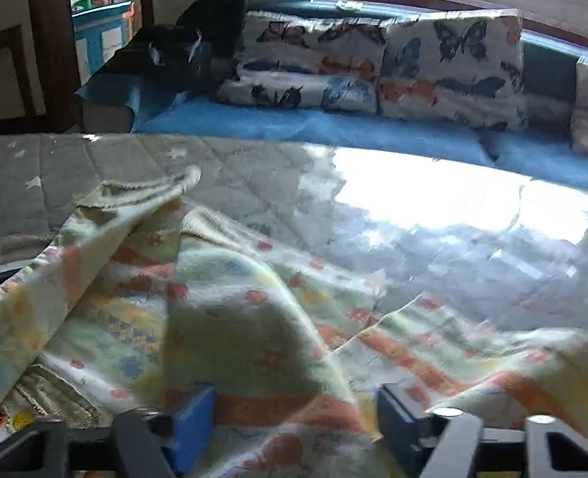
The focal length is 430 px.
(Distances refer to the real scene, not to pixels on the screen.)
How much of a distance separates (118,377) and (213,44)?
1704mm

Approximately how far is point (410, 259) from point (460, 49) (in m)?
1.53

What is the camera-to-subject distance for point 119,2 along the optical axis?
3.50 m

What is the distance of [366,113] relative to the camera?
5.019 ft

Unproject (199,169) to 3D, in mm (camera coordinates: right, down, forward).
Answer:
(-91, -69, 410)

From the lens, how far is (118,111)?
1.25m

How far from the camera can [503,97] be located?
1.51m

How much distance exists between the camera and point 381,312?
0.825 ft

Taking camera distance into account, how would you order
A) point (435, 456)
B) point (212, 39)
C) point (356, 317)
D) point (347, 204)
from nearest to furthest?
1. point (435, 456)
2. point (356, 317)
3. point (347, 204)
4. point (212, 39)

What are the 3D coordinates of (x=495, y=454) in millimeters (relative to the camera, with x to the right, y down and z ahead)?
(45, 46, 79)

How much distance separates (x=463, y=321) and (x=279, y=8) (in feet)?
5.90

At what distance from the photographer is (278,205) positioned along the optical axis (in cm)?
35.0

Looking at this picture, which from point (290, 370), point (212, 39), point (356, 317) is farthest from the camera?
point (212, 39)

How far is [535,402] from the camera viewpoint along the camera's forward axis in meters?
0.15

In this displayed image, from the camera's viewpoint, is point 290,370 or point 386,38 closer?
point 290,370

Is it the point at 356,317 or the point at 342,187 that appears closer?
the point at 356,317

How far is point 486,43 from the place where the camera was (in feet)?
4.80

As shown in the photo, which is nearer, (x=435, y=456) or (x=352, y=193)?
(x=435, y=456)

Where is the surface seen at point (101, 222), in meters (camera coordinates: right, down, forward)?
(-0.123, -0.013, 0.258)

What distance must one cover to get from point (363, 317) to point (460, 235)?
0.13 metres

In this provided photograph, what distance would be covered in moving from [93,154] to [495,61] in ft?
5.14

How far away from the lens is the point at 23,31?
2037 millimetres

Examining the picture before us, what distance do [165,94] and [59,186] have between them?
1.12 meters
